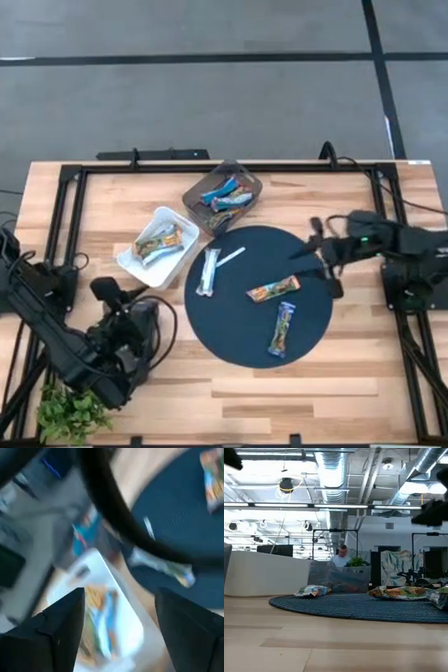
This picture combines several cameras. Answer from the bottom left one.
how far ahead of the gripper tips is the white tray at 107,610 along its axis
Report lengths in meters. 0.195 meters
